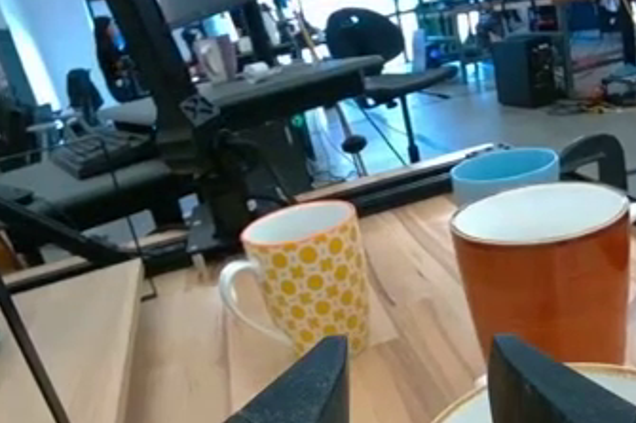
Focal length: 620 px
**Question:** Suppose the yellow-patterned mug near (x=302, y=241) and the reddish-brown mug near (x=543, y=232) swapped positions. From the camera's view, which side of the yellow-patterned mug near (x=302, y=241) would the reddish-brown mug near (x=543, y=232) sit on, right or left?
**Answer:** left

**Question:** Quick one: tapping the reddish-brown mug near (x=543, y=232) to move it farther from the yellow-patterned mug near (x=302, y=241). left or right side, as seen in the image?
**Answer:** left

